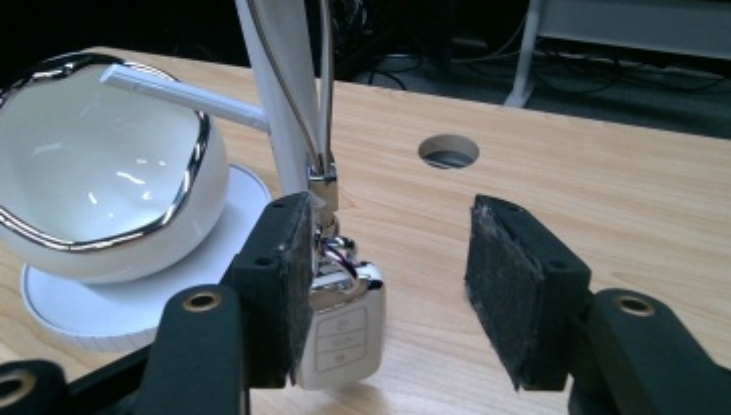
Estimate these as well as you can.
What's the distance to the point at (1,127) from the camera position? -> 23.7 cm.
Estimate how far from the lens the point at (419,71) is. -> 190.6 cm.
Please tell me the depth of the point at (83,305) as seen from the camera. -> 25.7 cm.
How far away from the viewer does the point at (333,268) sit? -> 16.8 cm.
